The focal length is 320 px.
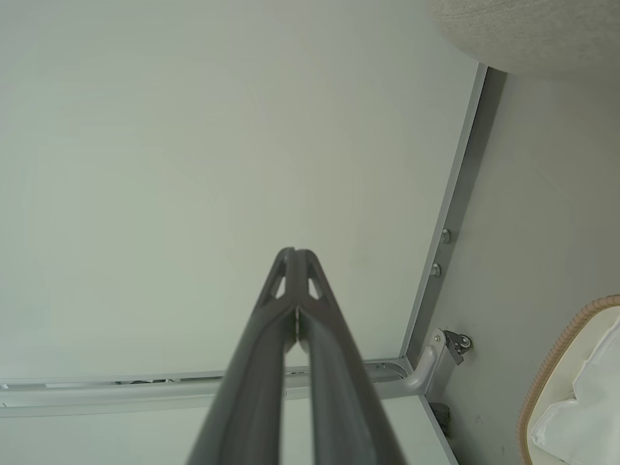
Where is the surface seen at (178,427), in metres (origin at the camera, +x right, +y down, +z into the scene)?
(-0.303, 0.453, 0.702)

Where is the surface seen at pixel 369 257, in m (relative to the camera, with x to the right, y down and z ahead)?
(0.142, 0.060, 0.782)

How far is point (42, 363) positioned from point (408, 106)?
1091 millimetres

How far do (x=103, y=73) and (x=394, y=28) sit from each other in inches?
20.18

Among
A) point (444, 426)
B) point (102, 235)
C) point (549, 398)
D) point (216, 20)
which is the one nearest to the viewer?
point (549, 398)

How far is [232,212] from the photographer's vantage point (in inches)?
26.45

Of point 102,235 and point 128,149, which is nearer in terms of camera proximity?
point 128,149

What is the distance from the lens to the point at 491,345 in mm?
708

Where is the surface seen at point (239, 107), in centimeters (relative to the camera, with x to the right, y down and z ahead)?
(-13.2, -23.3, 57.9)

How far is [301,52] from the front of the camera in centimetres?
55.2

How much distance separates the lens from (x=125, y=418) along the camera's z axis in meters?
0.702

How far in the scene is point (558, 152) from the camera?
0.544 metres

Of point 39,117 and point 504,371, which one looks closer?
point 39,117

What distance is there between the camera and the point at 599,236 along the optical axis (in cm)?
48.1

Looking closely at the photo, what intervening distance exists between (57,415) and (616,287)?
110.9 centimetres

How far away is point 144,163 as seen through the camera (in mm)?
589

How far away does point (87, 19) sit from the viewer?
472 millimetres

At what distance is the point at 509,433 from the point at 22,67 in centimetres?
113.1

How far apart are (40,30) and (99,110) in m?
0.145

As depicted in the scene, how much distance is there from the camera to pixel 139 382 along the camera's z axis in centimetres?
86.3

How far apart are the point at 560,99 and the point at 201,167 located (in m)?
0.640

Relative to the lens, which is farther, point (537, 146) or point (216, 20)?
point (537, 146)

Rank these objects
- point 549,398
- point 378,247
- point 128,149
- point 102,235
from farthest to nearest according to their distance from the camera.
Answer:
point 378,247
point 102,235
point 128,149
point 549,398
